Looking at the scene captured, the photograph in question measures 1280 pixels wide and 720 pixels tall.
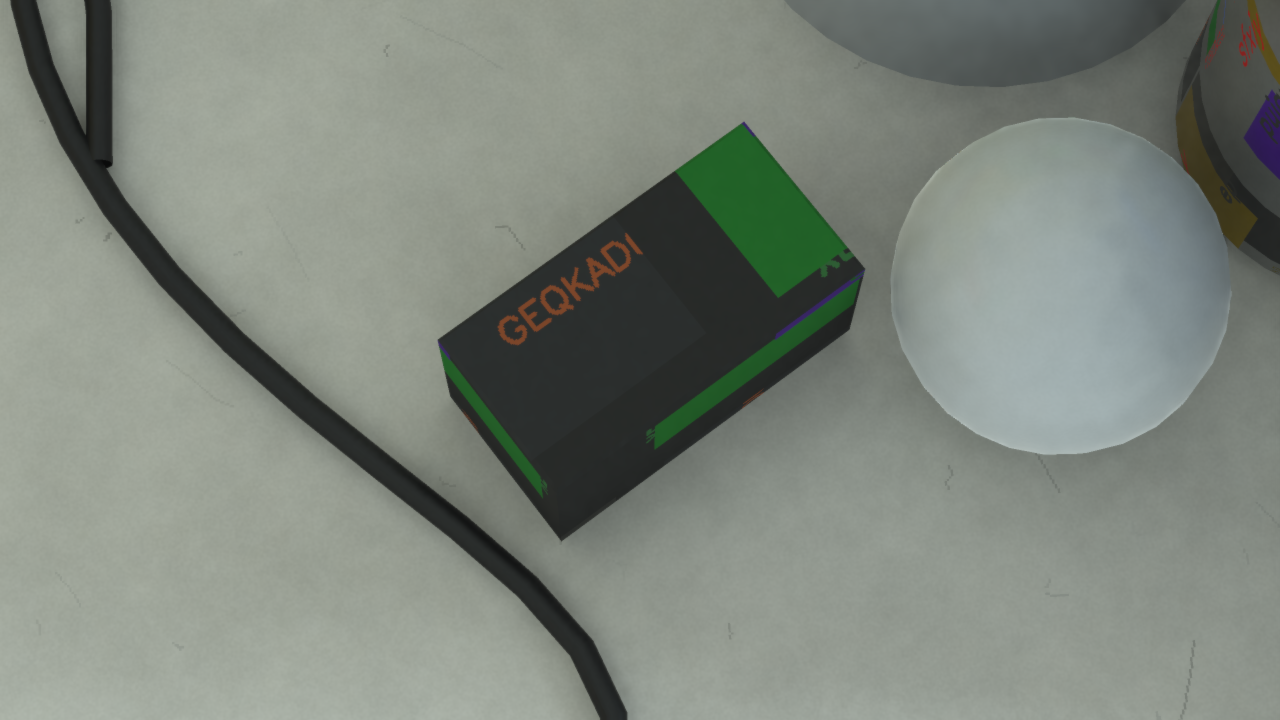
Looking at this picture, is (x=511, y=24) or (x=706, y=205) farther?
(x=511, y=24)

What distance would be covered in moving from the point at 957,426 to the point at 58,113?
0.20m

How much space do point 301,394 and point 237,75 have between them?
0.247 ft

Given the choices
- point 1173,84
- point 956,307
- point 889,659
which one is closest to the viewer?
point 956,307

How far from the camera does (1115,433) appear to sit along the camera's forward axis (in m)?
0.53

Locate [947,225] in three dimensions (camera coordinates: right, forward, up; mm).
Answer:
(59, 527, 26)

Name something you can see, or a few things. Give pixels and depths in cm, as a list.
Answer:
- box [652,330]: 53.5 cm

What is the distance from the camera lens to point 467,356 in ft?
1.75

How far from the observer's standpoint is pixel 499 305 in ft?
1.76

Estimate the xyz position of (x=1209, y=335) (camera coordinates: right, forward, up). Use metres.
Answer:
(0.109, 0.529, 0.005)

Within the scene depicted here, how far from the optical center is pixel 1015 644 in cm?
56.0

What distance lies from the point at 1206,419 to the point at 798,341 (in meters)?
0.09

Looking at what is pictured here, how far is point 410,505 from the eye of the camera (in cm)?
56.5

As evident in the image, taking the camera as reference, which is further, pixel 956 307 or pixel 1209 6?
pixel 1209 6

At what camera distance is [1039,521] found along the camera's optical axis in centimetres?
56.8

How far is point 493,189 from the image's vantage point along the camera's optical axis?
588mm

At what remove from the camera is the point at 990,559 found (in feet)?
1.85

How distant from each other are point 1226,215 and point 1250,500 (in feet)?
0.19
